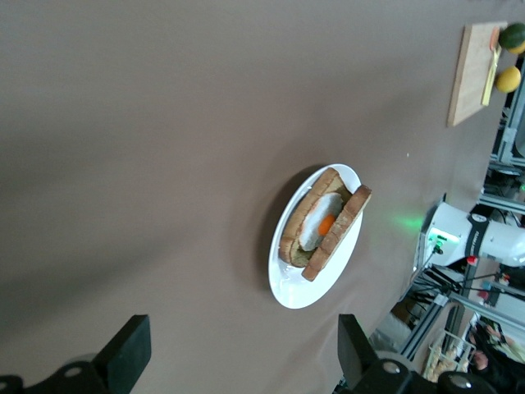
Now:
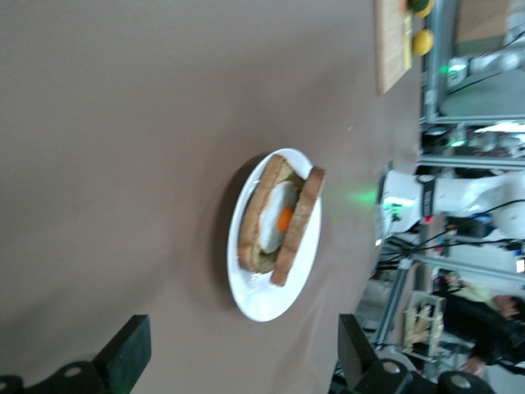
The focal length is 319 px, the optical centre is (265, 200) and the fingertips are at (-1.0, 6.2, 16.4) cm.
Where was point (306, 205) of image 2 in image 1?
[347, 217]
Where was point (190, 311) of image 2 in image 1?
[232, 282]
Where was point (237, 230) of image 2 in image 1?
[284, 224]
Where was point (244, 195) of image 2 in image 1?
[296, 197]
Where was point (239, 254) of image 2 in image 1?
[281, 246]
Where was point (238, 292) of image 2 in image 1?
[273, 277]
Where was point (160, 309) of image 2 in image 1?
[207, 273]
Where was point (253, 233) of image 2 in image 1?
[296, 230]
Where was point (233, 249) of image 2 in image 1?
[277, 239]
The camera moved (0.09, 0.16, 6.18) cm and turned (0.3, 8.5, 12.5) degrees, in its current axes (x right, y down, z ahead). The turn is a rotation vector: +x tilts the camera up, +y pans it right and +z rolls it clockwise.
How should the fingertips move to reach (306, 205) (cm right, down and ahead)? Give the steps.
In image 1: (347, 217)
Lens distortion: small
With the camera's turn undone = (347, 217) rotated by (-0.3, -8.5, -12.5) degrees = (300, 206)
Parallax in x = 300 - 306 = -6 px, too small to triangulate
Estimated depth: about 35.2 cm
Right of the camera = (x - centre x) * depth / focal length = (306 - 265) * 35.2 / 319 = 4.5 cm
Down from the camera = (y - centre y) * depth / focal length = (205 - 200) * 35.2 / 319 = 0.6 cm
Offset = (right, down, depth) - fingertips = (4.5, 0.6, 35.2) - (-1.0, 6.2, 16.4) = (5.5, -5.6, 18.8) cm
Is that point where the fingertips would close? no
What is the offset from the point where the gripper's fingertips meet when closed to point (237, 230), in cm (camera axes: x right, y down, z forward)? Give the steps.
In image 1: (284, 224)
Lens distortion: small
With the camera's turn undone = (284, 224) rotated by (-0.3, -8.5, -12.5) degrees = (242, 226)
Parallax in x = 242 - 237 = 5 px, too small to triangulate
Estimated depth: about 35.6 cm
Right of the camera = (x - centre x) * depth / focal length = (237 - 265) * 35.6 / 319 = -3.1 cm
Down from the camera = (y - centre y) * depth / focal length = (230 - 200) * 35.6 / 319 = 3.3 cm
Offset = (right, down, depth) - fingertips = (-3.1, 3.3, 35.6) - (-1.0, 6.2, 16.4) = (-2.1, -2.9, 19.2) cm
Is that point where the fingertips would close? no
